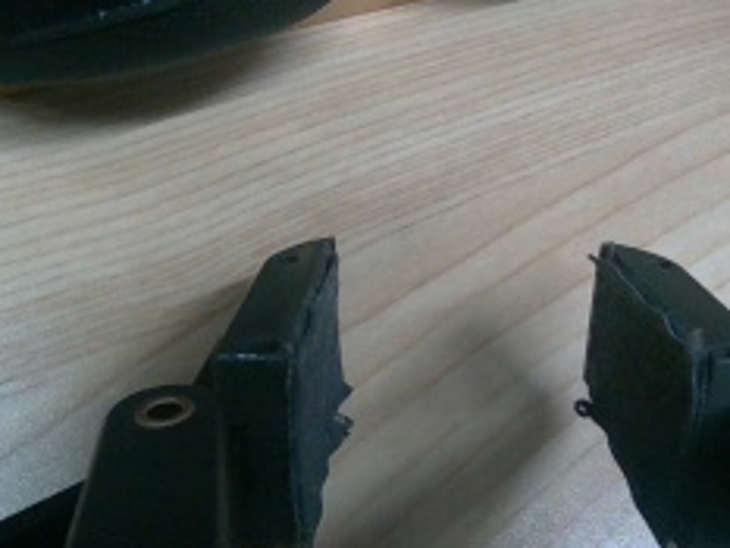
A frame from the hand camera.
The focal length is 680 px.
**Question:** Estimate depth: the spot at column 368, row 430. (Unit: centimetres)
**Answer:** 10.6 cm.

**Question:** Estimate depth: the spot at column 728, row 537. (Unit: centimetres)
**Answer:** 7.3 cm.

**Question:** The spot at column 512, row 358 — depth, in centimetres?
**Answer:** 11.6 cm.

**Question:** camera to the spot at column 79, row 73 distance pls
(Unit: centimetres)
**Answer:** 10.1 cm.

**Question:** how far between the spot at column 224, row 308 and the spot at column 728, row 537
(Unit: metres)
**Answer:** 0.078 m.

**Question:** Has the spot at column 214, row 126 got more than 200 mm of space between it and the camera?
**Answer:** No.

